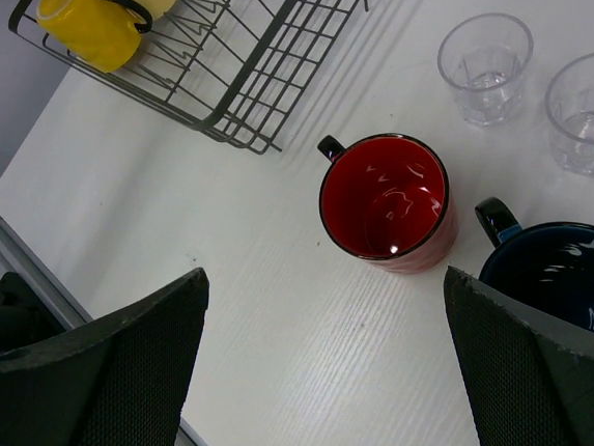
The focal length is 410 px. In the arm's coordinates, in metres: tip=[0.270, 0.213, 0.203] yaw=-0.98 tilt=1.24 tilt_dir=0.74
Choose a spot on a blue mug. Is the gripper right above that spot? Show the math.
Blue mug: at (578, 273)
Spot straight below the gripper: (422, 325)
Gap right in the image ≈ 0.106 m
Gap up in the image ≈ 0.024 m
Image right, in the arm's axes = (cos(yaw), sin(yaw)) = (cos(-0.98), sin(-0.98)) = (0.557, -0.830)
Image up, in the arm's axes = (-sin(yaw), cos(yaw)) = (0.830, 0.557)
Move = gap right × image right + gap up × image up = 0.106 × (0.557, -0.830) + 0.024 × (0.830, 0.557) = (0.079, -0.075) m
Target = tip + move = (0.270, 0.213) + (0.079, -0.075) = (0.349, 0.138) m
Distance to move = √(0.079² + (-0.075)²) = 0.109 m
Lined up (within 0.02 m)? 0.109 ≥ 0.02, so no
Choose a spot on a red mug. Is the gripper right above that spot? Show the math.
Red mug: at (388, 212)
Spot straight below the gripper: (422, 325)
Gap right in the image ≈ -0.020 m
Gap up in the image ≈ 0.094 m
Image right, in the arm's axes = (cos(yaw), sin(yaw)) = (cos(-0.98), sin(-0.98)) = (0.557, -0.830)
Image up, in the arm's axes = (-sin(yaw), cos(yaw)) = (0.830, 0.557)
Move = gap right × image right + gap up × image up = -0.020 × (0.557, -0.830) + 0.094 × (0.830, 0.557) = (0.067, 0.069) m
Target = tip + move = (0.270, 0.213) + (0.067, 0.069) = (0.337, 0.282) m
Distance to move = √(0.067² + 0.069²) = 0.096 m
Lined up (within 0.02 m)? 0.096 ≥ 0.02, so no
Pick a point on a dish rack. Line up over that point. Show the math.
Dish rack: at (226, 63)
Spot straight below the gripper: (422, 325)
Gap right in the image ≈ -0.204 m
Gap up in the image ≈ 0.309 m
Image right, in the arm's axes = (cos(yaw), sin(yaw)) = (cos(-0.98), sin(-0.98)) = (0.557, -0.830)
Image up, in the arm's axes = (-sin(yaw), cos(yaw)) = (0.830, 0.557)
Move = gap right × image right + gap up × image up = -0.204 × (0.557, -0.830) + 0.309 × (0.830, 0.557) = (0.143, 0.341) m
Target = tip + move = (0.270, 0.213) + (0.143, 0.341) = (0.413, 0.554) m
Distance to move = √(0.143² + 0.341²) = 0.370 m
Lined up to begin with (within 0.02 m)? 0.370 ≥ 0.02, so no
